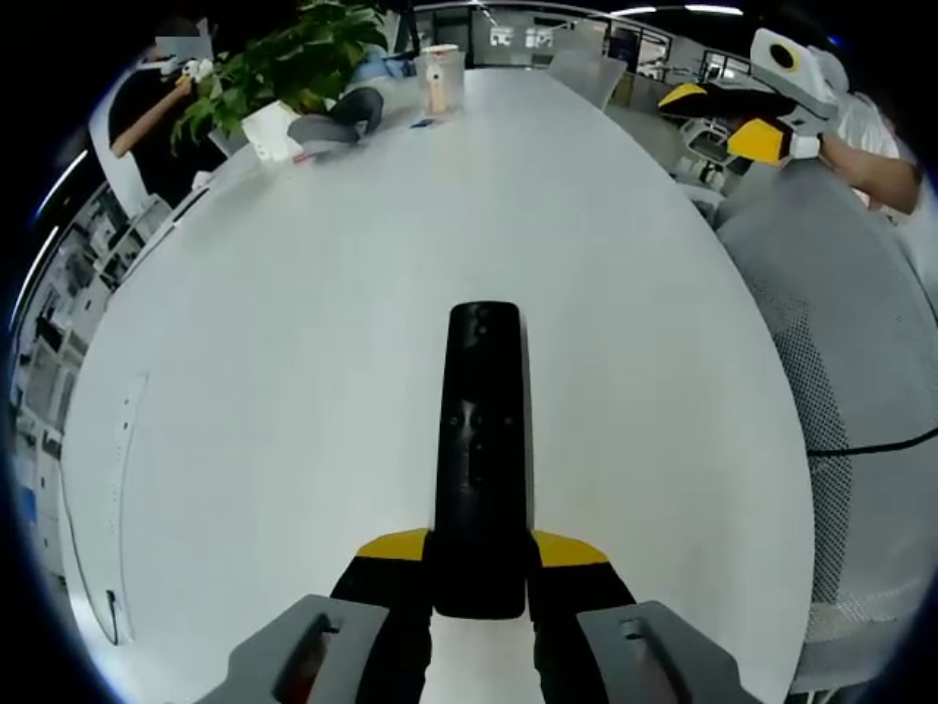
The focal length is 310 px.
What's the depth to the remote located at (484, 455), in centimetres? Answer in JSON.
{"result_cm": 11.7}
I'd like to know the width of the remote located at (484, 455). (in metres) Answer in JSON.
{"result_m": 0.034}
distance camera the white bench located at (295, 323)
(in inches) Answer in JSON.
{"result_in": 7.1}
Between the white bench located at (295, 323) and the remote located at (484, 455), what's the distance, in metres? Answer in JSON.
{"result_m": 0.158}
